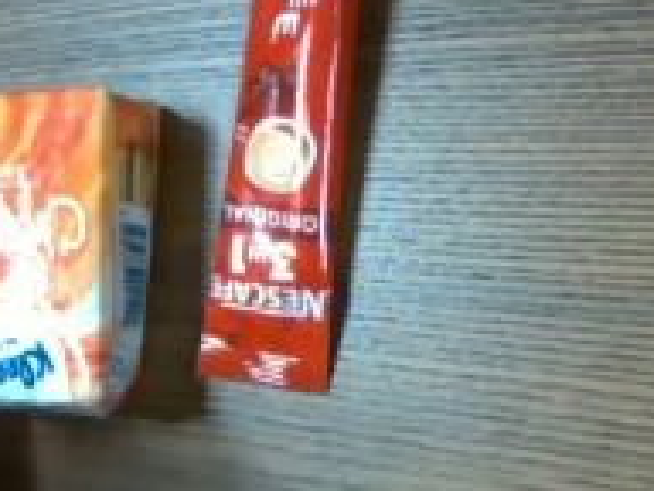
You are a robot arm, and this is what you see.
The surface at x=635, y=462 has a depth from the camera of 216 mm.
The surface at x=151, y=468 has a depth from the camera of 275 mm.
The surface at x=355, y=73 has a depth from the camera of 254 mm.
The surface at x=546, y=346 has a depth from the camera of 227 mm.
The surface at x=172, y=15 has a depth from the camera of 280 mm.
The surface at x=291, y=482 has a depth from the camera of 255 mm.
